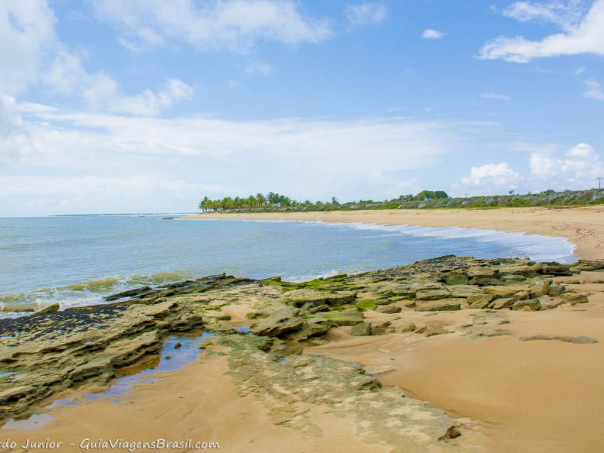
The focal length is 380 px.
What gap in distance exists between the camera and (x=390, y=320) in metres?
8.26

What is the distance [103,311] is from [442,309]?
8.94 metres

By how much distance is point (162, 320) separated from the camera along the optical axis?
8564mm

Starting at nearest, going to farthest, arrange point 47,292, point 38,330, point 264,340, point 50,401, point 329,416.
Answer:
1. point 329,416
2. point 50,401
3. point 264,340
4. point 38,330
5. point 47,292

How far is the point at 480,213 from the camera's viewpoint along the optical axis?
165 ft

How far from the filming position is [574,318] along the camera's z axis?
687cm

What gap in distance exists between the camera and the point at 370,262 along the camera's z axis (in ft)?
67.8

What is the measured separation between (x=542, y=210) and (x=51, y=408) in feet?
168

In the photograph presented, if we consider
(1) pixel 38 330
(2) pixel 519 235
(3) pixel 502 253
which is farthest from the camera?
(2) pixel 519 235

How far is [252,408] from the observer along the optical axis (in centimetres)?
455

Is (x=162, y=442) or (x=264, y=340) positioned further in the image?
(x=264, y=340)

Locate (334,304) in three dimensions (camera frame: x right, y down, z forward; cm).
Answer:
(85, 205, 1010)

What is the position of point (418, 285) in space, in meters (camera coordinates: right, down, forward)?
(3.63, 1.84, 12.13)

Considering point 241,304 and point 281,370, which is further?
point 241,304

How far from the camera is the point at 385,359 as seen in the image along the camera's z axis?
5.73m

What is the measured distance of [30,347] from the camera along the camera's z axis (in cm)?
720

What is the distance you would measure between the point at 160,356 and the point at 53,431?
8.13 feet

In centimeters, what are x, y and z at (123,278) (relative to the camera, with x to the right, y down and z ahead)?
(-832, 243, 1773)

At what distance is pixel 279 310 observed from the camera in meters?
8.43

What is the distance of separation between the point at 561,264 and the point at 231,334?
1206 centimetres

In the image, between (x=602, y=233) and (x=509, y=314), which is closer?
(x=509, y=314)

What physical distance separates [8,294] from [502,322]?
1680 cm

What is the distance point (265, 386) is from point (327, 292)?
6984 mm
